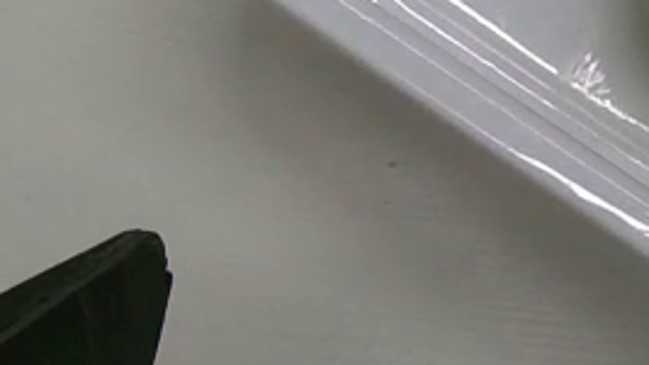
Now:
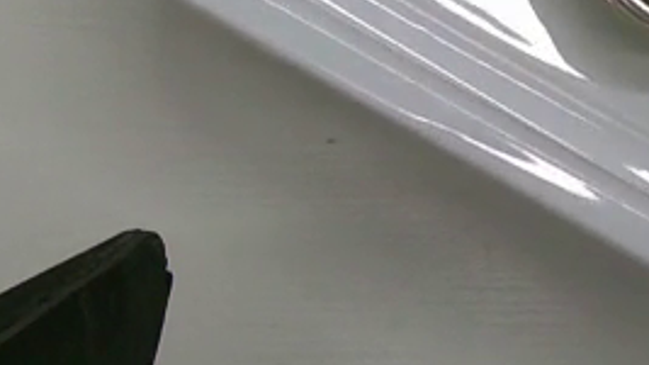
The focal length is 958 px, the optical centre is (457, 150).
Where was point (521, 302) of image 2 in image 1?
[565, 340]
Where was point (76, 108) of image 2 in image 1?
[152, 113]
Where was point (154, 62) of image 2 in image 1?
[230, 75]
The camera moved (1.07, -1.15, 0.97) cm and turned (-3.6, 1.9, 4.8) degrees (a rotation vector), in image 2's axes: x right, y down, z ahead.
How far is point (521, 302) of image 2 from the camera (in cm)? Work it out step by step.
Same point in image 1: (565, 340)
Lens distortion: small
Without the rotation = (565, 340) rotated by (3.6, -1.9, -4.8) degrees = (545, 269)
Parallax in y = 269 - 302 = -33 px
Pixels from centre = 269 - 150 = 119 px
Depth = (focal length * move down - pixels from centre * move ahead) / parallax = (958 * (-1.15) - 119 * 0.97) / (-33) = (-1101.7 - 115.43) / (-33) = -1217.13 / (-33) = 36.9 cm
